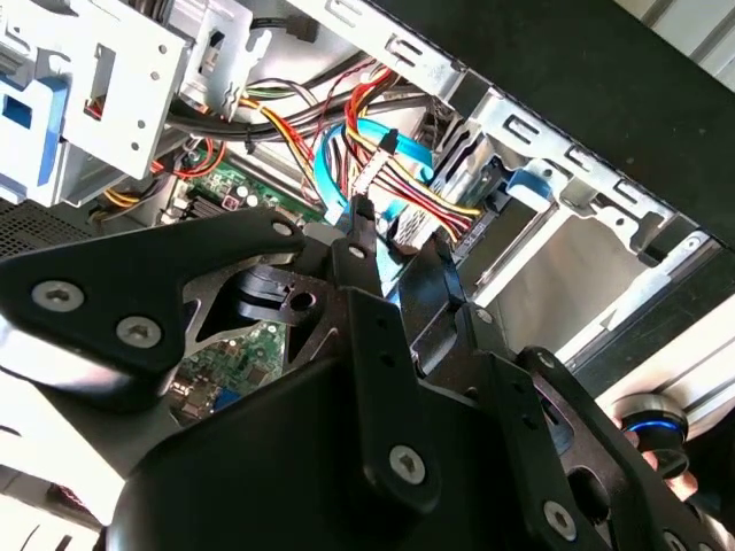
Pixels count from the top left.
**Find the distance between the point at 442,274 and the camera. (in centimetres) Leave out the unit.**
14.0

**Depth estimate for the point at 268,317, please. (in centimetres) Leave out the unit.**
11.0

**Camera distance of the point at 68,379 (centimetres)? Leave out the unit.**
6.4

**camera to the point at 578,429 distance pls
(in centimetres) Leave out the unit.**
10.6

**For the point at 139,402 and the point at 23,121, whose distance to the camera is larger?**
point at 23,121

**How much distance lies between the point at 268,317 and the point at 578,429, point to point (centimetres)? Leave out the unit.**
7.8

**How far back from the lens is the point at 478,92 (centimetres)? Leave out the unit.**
14.8

